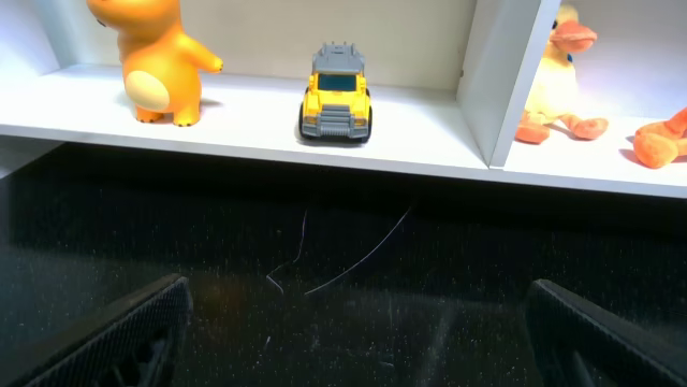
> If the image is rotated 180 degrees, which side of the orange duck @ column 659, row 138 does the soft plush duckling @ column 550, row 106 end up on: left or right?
right
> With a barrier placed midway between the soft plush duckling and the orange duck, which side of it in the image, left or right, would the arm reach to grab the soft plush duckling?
left
